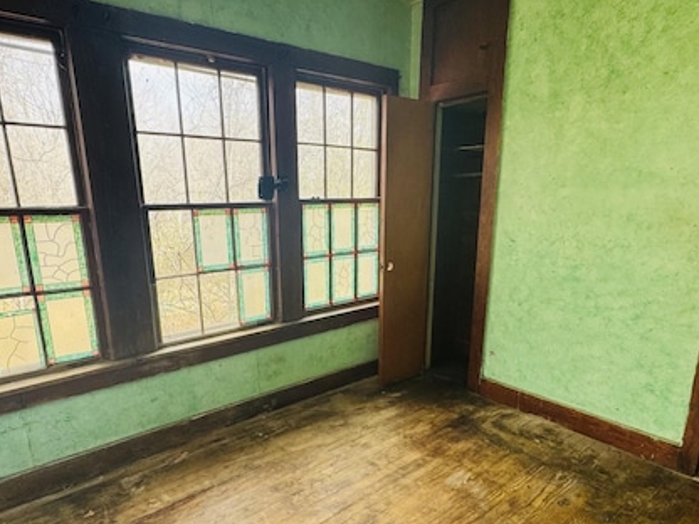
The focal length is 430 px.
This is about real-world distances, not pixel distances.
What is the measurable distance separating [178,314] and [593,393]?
2550 mm

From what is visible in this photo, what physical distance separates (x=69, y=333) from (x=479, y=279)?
257cm

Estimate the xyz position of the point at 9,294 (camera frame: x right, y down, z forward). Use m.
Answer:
(-1.60, 0.16, 1.99)

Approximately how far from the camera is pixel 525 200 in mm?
2867

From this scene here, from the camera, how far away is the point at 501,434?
2626 mm

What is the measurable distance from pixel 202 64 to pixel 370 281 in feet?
6.36

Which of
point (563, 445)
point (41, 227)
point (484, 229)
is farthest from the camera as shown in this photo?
point (484, 229)

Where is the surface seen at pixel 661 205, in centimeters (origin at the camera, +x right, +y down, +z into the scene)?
(161, -27, 231)

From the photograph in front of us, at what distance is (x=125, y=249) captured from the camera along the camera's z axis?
88.9 inches

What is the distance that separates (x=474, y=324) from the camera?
3.16 m

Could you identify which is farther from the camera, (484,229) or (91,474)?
(484,229)

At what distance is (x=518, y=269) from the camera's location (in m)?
2.92

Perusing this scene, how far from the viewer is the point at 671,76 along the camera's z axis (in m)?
2.26

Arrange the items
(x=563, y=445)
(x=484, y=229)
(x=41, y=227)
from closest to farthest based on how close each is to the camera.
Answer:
(x=41, y=227)
(x=563, y=445)
(x=484, y=229)

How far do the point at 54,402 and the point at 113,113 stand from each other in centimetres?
146

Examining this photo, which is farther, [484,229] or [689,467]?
[484,229]

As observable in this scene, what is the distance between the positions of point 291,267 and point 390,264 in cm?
74

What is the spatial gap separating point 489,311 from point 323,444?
1495 mm

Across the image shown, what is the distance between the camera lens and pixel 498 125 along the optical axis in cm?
295

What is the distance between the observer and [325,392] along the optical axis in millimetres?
3184

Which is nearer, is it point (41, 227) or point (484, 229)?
point (41, 227)

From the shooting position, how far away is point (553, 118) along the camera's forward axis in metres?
2.70

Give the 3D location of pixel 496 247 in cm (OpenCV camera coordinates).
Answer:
(102, -8, 303)
